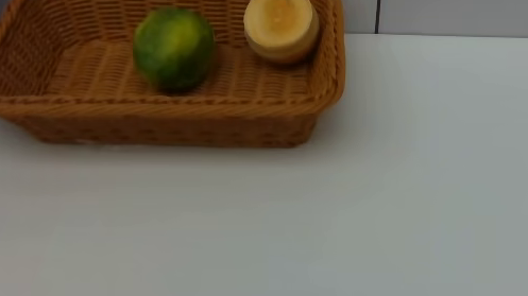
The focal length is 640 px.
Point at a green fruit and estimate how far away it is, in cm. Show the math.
Pixel: (174, 47)
Edges: (174, 7), (174, 90)
Apparent size = 90 − 7 = 83 px
Real size ≈ 7.1 cm
Distance = focal length × real size ÷ apparent size = 640 × 7.1 ÷ 83 = 54.7 cm
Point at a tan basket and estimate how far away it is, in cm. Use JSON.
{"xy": [71, 86], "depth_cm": 58.1}
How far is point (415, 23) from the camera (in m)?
0.645
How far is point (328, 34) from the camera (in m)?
0.563
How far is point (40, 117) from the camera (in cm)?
47.4
